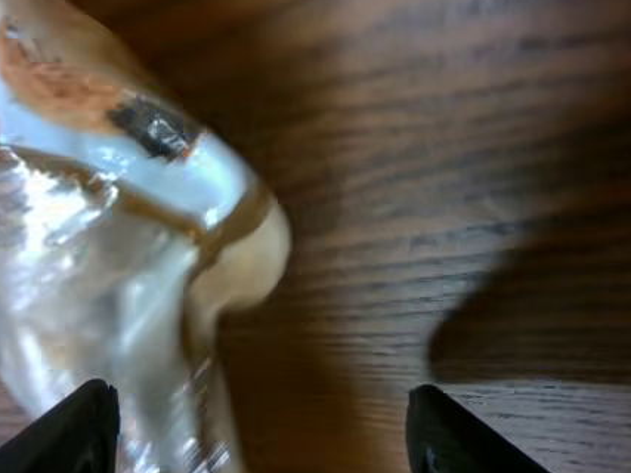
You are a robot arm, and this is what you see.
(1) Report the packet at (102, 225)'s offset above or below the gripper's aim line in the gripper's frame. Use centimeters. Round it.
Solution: Up: 3 cm
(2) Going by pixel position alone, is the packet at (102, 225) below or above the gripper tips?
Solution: Above
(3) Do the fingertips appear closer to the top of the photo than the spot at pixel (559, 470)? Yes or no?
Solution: Yes
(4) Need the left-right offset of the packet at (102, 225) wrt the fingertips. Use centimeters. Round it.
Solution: Left: 3 cm
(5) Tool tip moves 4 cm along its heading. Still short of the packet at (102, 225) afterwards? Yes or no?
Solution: No
